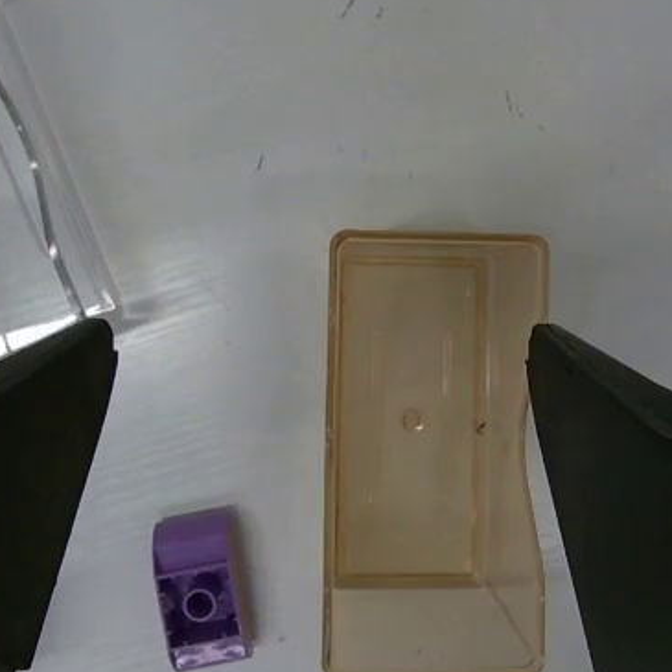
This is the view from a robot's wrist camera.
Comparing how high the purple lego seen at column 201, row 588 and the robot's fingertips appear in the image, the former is lower.
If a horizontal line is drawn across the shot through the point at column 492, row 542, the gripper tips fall above it.
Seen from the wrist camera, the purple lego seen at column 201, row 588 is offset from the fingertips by 5.3 cm left.
